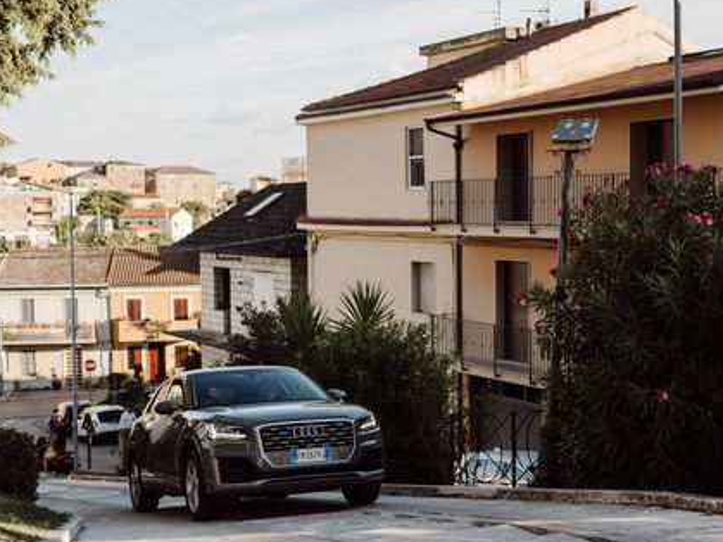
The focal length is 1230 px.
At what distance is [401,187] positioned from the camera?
33.2 metres

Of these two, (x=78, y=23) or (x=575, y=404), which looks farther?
(x=78, y=23)

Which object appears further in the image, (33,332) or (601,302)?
(33,332)

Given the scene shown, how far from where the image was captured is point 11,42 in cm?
1927

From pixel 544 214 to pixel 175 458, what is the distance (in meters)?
15.7

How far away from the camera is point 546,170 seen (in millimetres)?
28384

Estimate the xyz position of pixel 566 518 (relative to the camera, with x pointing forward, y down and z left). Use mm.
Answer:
(10445, 2114, -1752)

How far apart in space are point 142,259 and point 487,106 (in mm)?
52517

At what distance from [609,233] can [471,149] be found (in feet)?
58.0

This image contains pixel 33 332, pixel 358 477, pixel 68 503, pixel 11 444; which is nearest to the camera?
pixel 358 477

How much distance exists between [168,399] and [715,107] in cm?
1407

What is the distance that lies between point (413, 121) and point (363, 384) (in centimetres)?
1608

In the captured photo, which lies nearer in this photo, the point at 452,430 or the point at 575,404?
the point at 575,404

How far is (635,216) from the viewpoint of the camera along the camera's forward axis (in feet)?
43.9

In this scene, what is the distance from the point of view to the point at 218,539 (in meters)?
10.6

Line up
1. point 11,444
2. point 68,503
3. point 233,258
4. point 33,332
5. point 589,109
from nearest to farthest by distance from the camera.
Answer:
point 11,444 < point 68,503 < point 589,109 < point 233,258 < point 33,332

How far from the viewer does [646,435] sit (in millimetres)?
12604

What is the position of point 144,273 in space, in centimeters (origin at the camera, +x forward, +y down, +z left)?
(7841, 17, 1369)

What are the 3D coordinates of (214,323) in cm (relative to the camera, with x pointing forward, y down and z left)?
(4327, 184, 511)

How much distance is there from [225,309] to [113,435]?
33.5 feet

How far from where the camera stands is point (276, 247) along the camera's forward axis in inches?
1582

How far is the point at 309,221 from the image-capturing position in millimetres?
37775

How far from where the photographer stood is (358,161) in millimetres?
35306
